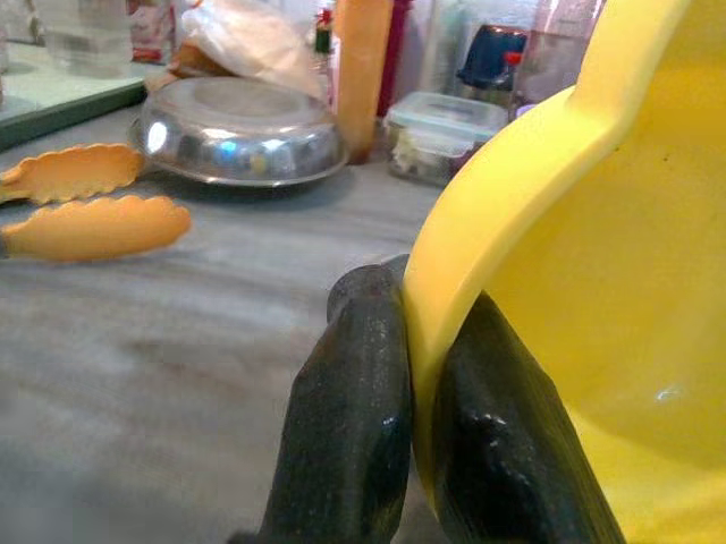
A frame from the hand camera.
Does the surface at 133,371 lie beyond 10 in of the camera? (yes/no)
No
Estimate depth: the surface at 276,65.
Roughly 16.0 in
What depth would a depth sensor at the camera report for the surface at 132,312?
Roughly 8.2 in
